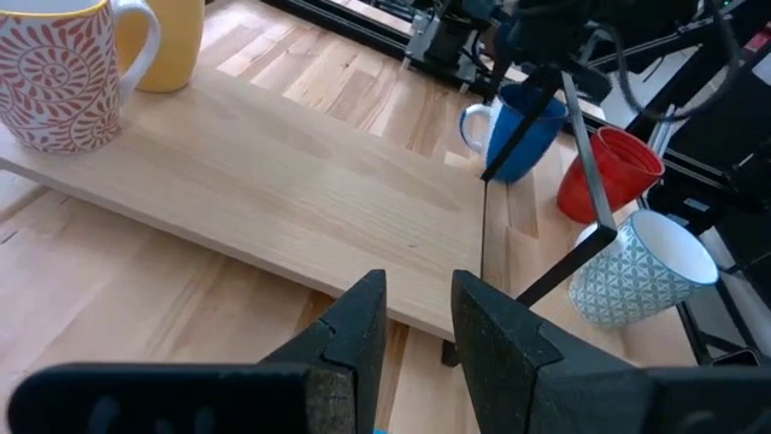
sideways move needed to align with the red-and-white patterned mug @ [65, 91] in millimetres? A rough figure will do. 211 to the left
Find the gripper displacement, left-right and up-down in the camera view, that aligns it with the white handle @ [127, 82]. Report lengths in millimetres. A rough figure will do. 209 to the left, then 54 up
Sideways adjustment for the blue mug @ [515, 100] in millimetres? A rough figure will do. 137 to the right
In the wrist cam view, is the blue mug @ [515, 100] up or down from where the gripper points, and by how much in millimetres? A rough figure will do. 32 up
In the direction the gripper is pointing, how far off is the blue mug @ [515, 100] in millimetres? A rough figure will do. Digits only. 382
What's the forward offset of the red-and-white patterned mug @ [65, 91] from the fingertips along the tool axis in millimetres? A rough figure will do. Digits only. 155
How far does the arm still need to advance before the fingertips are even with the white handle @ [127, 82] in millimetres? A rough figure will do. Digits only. 214
